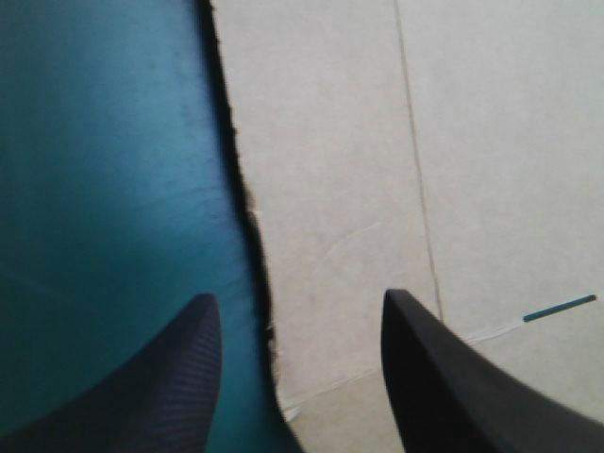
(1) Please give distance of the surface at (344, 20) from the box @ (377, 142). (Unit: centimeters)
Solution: approximately 6.2 cm
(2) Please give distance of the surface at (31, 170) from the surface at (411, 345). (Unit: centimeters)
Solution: approximately 16.2 cm
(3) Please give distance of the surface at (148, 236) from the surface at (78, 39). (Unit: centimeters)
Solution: approximately 8.4 cm
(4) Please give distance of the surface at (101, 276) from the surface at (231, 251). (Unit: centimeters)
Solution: approximately 5.5 cm
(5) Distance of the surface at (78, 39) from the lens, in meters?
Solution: approximately 0.189 m
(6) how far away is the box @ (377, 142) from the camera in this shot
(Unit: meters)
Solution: approximately 0.240 m
